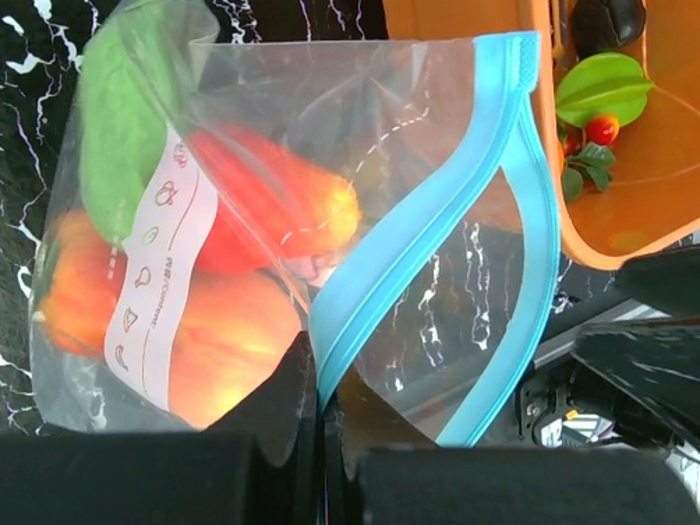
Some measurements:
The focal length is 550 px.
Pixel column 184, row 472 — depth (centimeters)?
3.3
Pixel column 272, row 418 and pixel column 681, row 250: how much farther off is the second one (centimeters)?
11.2
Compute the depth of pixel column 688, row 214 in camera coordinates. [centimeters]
39.0
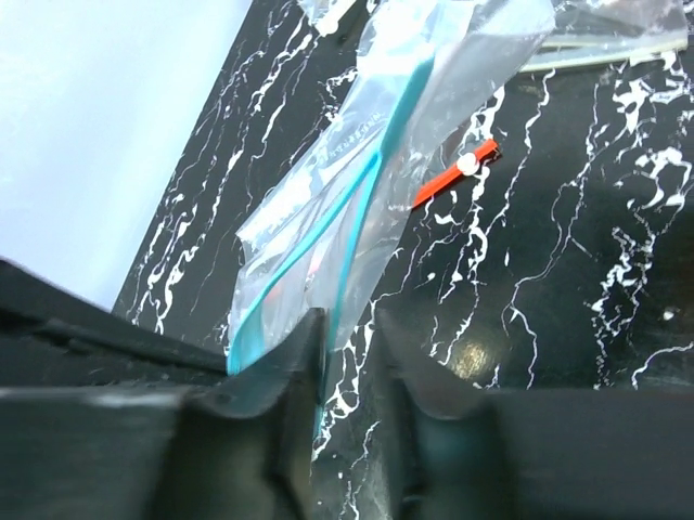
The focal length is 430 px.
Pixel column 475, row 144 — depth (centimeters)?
34.8
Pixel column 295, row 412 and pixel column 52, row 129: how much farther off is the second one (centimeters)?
42.2
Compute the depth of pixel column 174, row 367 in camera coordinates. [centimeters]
12.3
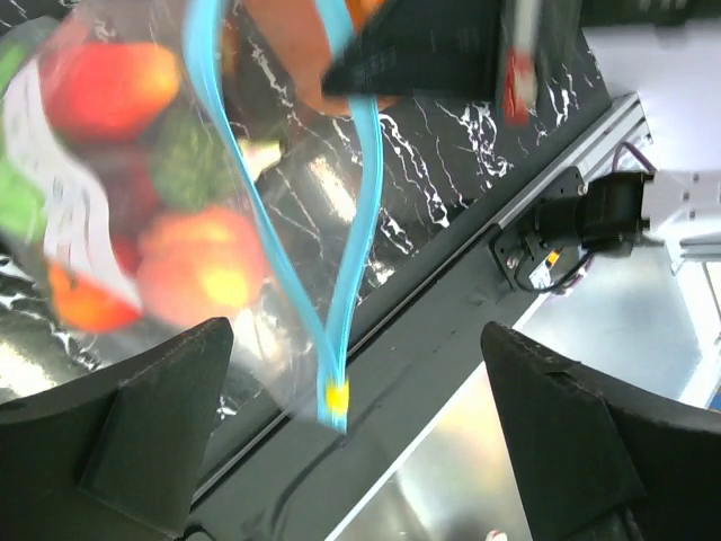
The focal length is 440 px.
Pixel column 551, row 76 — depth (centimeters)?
14.6
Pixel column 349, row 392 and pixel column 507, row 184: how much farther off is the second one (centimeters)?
11.5
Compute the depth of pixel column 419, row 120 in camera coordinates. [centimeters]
47.8
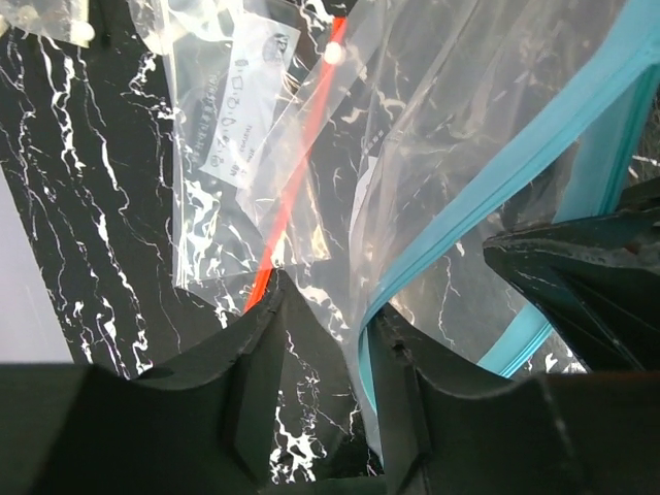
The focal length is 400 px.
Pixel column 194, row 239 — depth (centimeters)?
38.1
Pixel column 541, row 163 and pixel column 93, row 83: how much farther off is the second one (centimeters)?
29.7
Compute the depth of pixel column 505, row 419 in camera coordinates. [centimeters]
4.5
